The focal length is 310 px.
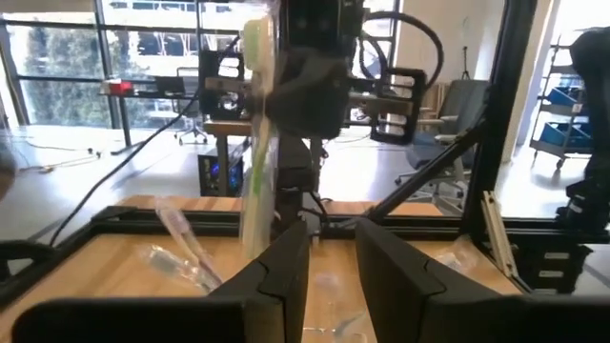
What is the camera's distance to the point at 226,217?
63.3 centimetres

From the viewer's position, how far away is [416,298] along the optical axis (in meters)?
0.062

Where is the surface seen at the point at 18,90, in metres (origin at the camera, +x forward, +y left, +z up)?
(4.196, 3.962, 1.159)

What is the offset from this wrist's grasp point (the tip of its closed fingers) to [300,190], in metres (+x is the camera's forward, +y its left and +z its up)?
(0.457, 0.022, -0.010)

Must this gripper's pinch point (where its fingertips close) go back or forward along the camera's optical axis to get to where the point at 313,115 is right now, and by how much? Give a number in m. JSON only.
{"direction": "forward", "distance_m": 0.107}

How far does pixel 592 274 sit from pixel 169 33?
4702 mm

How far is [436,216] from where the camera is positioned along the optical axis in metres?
0.658

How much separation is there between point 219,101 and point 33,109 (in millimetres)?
5557

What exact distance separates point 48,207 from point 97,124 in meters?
2.168

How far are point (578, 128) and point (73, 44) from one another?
20.849ft

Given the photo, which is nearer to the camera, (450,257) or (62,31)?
(450,257)

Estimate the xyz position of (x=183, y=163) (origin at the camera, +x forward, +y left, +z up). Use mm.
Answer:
(3701, 1485, 131)

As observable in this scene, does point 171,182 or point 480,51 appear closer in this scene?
point 171,182

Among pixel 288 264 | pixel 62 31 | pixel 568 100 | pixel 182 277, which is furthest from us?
pixel 62 31

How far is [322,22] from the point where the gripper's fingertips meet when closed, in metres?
0.195

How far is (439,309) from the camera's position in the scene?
0.054 meters

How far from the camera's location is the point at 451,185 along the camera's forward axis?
2.981 metres

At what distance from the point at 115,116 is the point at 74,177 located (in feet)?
4.592

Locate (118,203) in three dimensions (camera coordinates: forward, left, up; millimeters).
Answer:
(691, 425, -66)

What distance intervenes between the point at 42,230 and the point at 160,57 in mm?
2618

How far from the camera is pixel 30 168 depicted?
131.30 inches

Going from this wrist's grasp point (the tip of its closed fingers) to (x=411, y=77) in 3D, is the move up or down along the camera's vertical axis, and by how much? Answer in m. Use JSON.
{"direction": "up", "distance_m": 0.093}

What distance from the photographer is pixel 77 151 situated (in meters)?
3.747

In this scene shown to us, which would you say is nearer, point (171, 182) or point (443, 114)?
point (443, 114)

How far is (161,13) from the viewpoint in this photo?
384.1cm

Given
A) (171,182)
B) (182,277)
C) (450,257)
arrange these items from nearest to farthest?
(182,277) → (450,257) → (171,182)

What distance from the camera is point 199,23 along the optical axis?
150.90 inches
